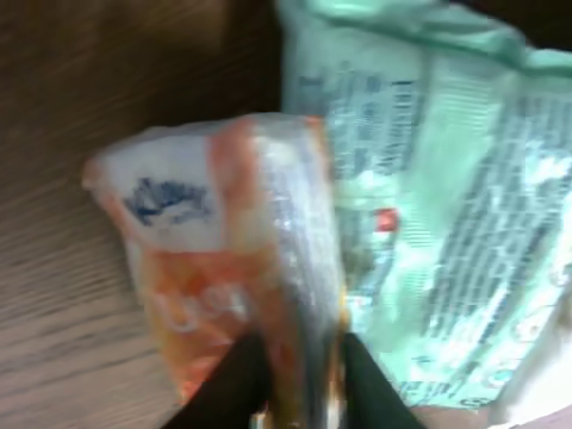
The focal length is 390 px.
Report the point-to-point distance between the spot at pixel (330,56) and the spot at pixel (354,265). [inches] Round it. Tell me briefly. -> 2 inches
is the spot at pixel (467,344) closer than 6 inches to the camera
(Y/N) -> Y
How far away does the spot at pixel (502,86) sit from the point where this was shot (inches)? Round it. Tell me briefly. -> Close to 3 inches.
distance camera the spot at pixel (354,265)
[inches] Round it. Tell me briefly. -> 4 inches.
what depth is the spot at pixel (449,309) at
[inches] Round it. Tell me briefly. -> About 4 inches.
